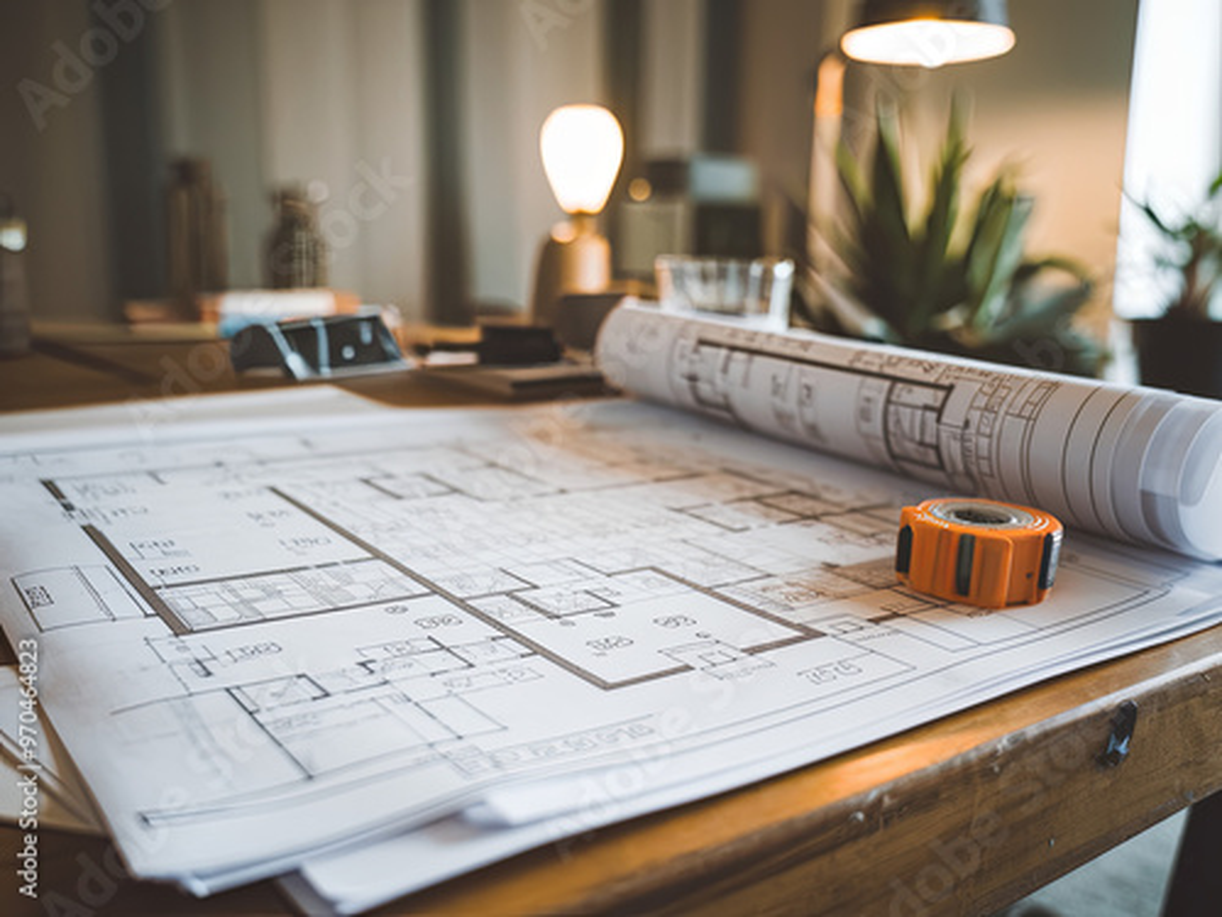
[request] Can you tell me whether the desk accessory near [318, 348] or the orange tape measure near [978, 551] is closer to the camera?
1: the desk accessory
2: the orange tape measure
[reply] 2
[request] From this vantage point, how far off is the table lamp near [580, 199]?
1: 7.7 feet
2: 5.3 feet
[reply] 2
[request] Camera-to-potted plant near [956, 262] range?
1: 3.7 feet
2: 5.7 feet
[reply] 2
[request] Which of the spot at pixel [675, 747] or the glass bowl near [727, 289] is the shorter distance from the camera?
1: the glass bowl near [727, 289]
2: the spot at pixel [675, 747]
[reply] 2
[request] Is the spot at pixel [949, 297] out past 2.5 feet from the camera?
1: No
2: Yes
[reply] 2
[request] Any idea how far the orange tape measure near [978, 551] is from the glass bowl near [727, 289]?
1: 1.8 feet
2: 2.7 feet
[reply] 1
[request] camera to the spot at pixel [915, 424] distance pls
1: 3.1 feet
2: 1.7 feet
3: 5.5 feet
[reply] 1
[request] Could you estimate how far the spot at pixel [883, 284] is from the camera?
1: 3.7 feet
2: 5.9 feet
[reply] 2
